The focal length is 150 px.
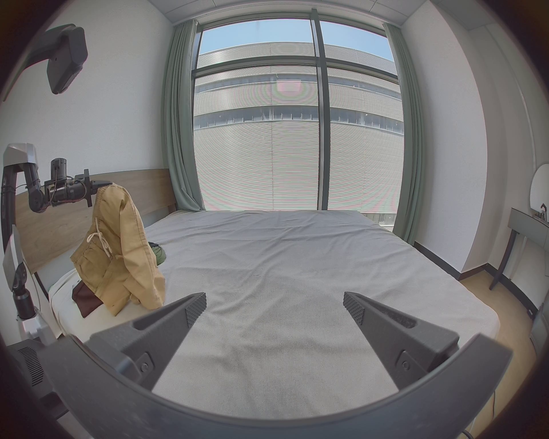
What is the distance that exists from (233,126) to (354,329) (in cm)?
174.6

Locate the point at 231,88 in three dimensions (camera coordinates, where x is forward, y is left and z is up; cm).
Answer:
(122.5, 45.8, 140.3)

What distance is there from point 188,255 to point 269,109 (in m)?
1.499

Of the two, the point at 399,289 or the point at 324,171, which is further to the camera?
the point at 324,171

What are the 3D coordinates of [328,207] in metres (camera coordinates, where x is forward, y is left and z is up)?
(1.465, -0.560, 0.132)

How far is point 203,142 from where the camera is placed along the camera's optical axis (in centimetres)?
137.9

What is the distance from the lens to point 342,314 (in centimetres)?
34.1

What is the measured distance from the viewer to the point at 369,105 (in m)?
1.141

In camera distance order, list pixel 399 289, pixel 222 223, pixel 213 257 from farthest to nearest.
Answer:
1. pixel 222 223
2. pixel 213 257
3. pixel 399 289

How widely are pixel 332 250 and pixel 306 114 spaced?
1392 mm

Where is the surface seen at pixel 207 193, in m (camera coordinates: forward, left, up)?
(1.534, 0.732, 0.292)

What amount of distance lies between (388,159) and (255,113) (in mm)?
1476

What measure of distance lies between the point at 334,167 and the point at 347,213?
46.8 cm

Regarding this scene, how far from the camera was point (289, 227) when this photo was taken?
100.2 cm

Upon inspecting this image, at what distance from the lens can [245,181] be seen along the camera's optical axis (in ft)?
4.961

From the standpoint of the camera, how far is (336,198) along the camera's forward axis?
1440mm

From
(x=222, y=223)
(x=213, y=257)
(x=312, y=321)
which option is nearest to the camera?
(x=312, y=321)

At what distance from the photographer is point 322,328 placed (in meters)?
0.311

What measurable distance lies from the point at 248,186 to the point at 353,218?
1064 millimetres

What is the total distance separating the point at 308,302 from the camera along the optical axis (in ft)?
1.305

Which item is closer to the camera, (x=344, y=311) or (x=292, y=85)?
(x=344, y=311)

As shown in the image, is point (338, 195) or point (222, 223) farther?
point (338, 195)

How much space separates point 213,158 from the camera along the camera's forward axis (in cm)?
143.5
